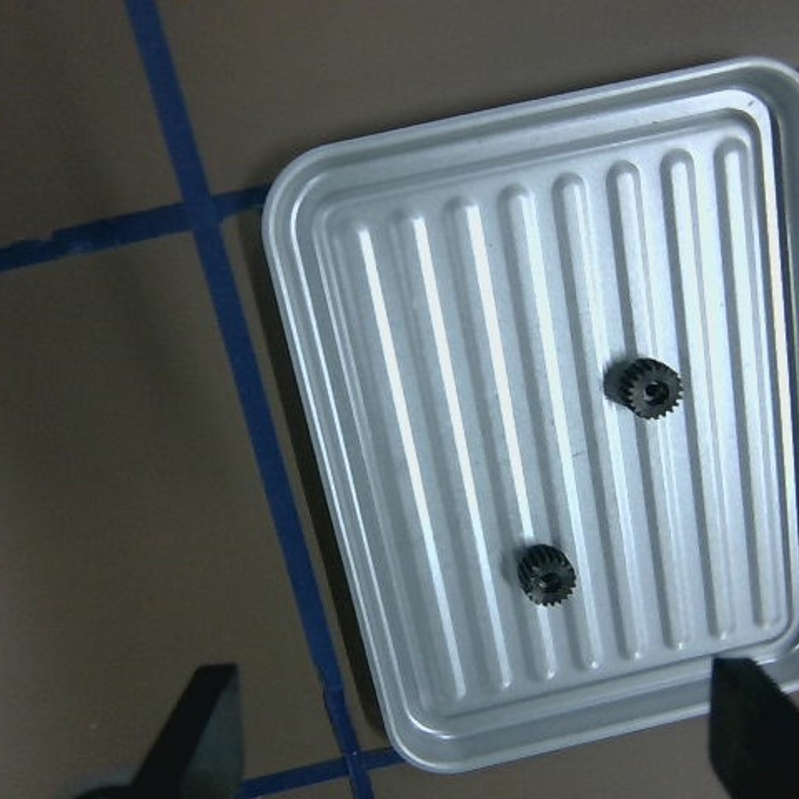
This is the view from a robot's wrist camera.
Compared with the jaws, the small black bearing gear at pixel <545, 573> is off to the right.
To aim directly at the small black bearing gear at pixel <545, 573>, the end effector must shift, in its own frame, down.
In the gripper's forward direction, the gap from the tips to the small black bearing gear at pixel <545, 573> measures 5.6 in.
